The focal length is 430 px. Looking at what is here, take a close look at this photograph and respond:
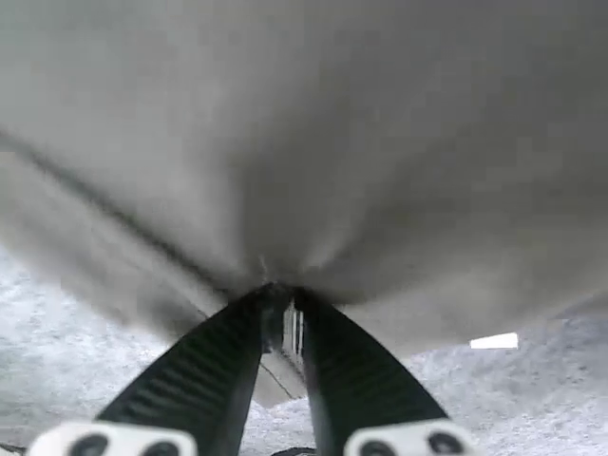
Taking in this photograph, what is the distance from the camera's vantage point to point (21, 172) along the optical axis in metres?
0.112

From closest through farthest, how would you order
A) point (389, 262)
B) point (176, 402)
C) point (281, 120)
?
point (176, 402), point (281, 120), point (389, 262)

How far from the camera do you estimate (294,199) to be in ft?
0.392

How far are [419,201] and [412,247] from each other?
0.054ft

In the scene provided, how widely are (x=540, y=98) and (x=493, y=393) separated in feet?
0.503

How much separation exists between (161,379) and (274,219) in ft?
0.173

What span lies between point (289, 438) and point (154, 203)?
0.562 ft

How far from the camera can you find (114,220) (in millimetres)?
124

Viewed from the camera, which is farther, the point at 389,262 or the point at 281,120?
the point at 389,262

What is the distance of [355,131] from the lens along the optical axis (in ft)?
0.349

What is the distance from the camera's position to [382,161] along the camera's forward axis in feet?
0.366

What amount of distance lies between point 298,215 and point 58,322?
10.5cm

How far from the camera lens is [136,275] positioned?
0.138 meters

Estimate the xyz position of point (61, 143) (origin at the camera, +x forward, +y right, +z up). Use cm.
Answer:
(10.7, -6.3, 2.1)

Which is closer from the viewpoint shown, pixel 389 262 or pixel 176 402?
pixel 176 402

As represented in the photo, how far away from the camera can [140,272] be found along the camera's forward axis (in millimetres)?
137

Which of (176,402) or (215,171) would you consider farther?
(215,171)

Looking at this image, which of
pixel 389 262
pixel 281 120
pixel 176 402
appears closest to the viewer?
pixel 176 402

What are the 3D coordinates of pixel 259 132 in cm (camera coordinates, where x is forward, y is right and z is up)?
(10.7, -1.3, 2.4)

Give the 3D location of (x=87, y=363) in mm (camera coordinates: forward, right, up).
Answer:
(179, -94, -56)

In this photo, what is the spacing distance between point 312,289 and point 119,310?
0.236 ft

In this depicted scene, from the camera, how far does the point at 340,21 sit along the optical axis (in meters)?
0.092

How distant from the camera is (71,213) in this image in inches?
4.76
